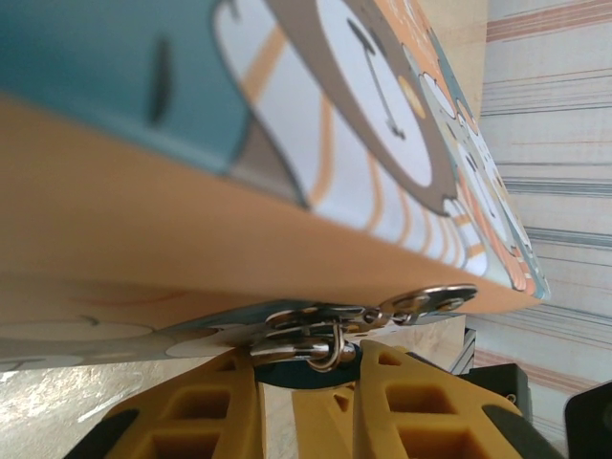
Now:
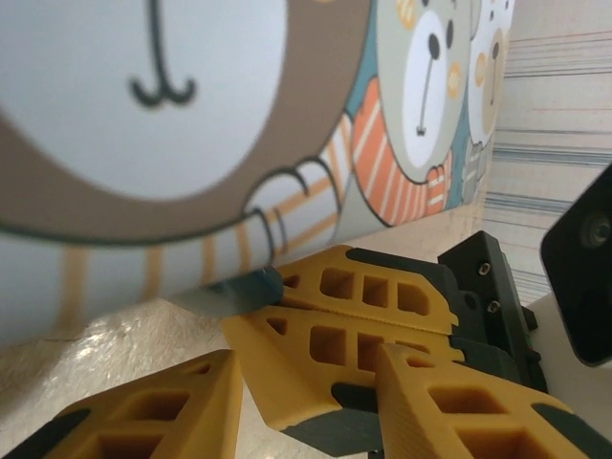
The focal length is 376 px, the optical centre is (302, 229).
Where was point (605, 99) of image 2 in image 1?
[579, 133]
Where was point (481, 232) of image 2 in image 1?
moved
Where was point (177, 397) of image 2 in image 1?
on the gripper
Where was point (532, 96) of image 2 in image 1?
[512, 131]
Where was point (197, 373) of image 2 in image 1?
on the gripper
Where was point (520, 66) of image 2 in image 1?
[498, 105]
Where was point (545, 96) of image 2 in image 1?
[524, 131]
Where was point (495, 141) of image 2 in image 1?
hidden
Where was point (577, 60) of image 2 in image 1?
[549, 98]
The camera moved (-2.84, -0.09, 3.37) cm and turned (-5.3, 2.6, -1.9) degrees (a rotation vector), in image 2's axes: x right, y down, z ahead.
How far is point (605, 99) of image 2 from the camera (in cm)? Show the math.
In image 1: (579, 133)
Lens distortion: small
Without the rotation = (579, 133) rotated by (5.3, -2.6, 1.9) degrees = (564, 108)
Shift in x = 564 - 605 = -41 px
Pixels from centre = 564 - 302 = 262 px
Depth = (focal length * move right - pixels from centre * move ahead) / shift = (376 * (-2.84) - 262 * 3.37) / (-41) = (-1067.84 - 882.94) / (-41) = -1950.78 / (-41) = 47.6 cm
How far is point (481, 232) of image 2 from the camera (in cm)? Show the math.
In image 1: it moved, so can't triangulate
Depth by eye ~ 14.5 cm
